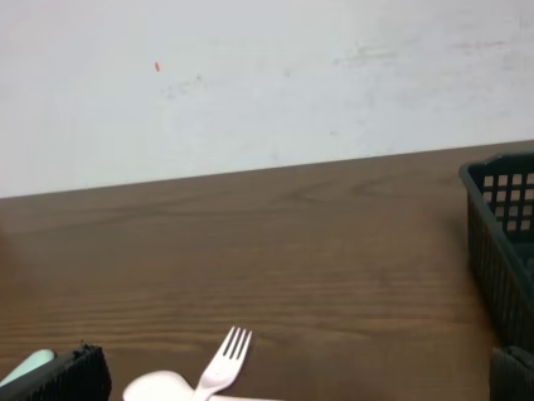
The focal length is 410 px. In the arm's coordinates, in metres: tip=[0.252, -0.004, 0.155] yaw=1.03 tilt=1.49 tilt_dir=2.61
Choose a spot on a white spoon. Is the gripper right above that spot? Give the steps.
White spoon: pixel (159, 391)
Going straight down, the gripper lands: below the picture
Error right in the picture ≈ -0.118 m
Error up in the picture ≈ 0.128 m
Picture right, in the arm's axes = (cos(yaw), sin(yaw)) = (cos(1.03), sin(1.03)) = (0.515, 0.857)
Picture up, in the arm's axes = (-sin(yaw), cos(yaw)) = (-0.857, 0.515)
Move = error right × picture right + error up × picture up = -0.118 × (0.515, 0.857) + 0.128 × (-0.857, 0.515) = (-0.170, -0.035) m
Goal = tip + move = (0.252, -0.004) + (-0.170, -0.035) = (0.082, -0.039) m
Distance to move = √((-0.170)² + (-0.035)²) = 0.174 m
Lined up (within 0.02 m)? 0.174 ≥ 0.02, so no
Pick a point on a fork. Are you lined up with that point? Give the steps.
Fork: pixel (221, 372)
Going straight down, the gripper lands: below the picture
Error right in the picture ≈ -0.073 m
Error up in the picture ≈ 0.141 m
Picture right, in the arm's axes = (cos(yaw), sin(yaw)) = (cos(1.03), sin(1.03)) = (0.515, 0.857)
Picture up, in the arm's axes = (-sin(yaw), cos(yaw)) = (-0.857, 0.515)
Move = error right × picture right + error up × picture up = -0.073 × (0.515, 0.857) + 0.141 × (-0.857, 0.515) = (-0.158, 0.010) m
Goal = tip + move = (0.252, -0.004) + (-0.158, 0.010) = (0.094, 0.006) m
Distance to move = √((-0.158)² + 0.010²) = 0.158 m
Lined up (within 0.02 m)? 0.158 ≥ 0.02, so no
